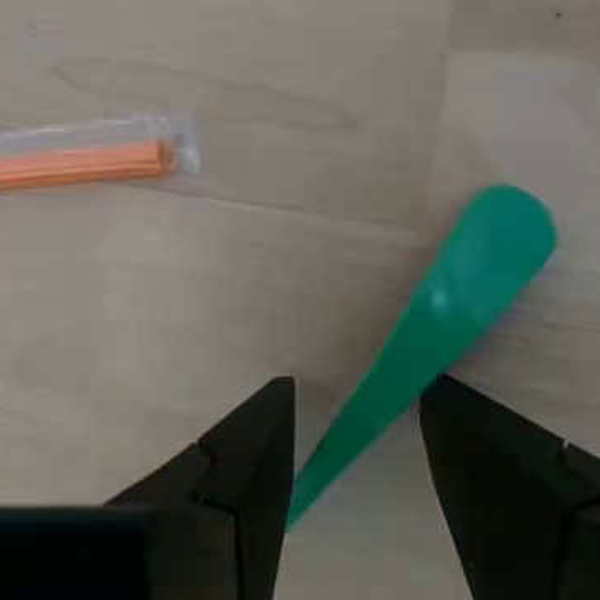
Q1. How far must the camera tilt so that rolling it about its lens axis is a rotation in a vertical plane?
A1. 78°

